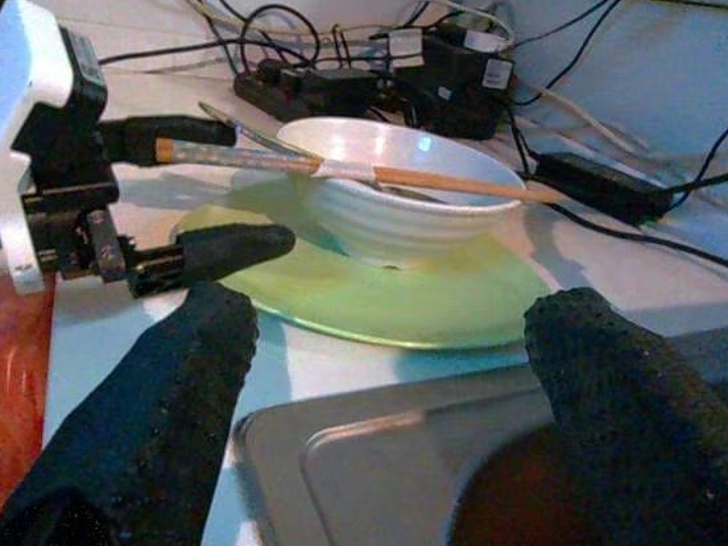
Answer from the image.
How far does the camera sit from the surface at [348, 189]? In centimeters, please.
About 27.2 cm.
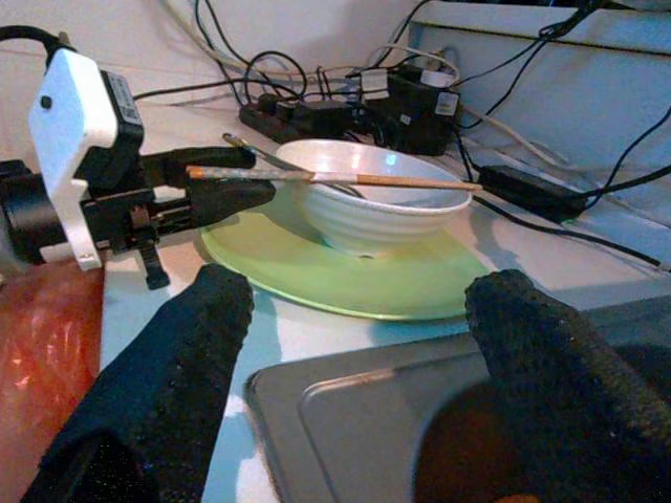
How far does the camera sit from the surface at [387, 276]? In centimeters, please.
About 32.3 cm.
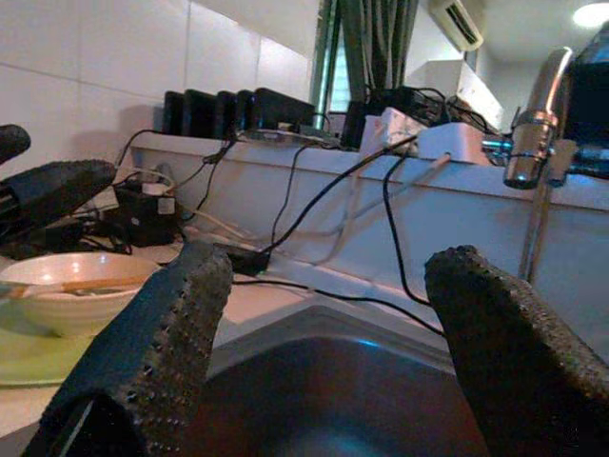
How far does the camera sit from the surface at [22, 63]? In centimeters, please.
About 76.5 cm.
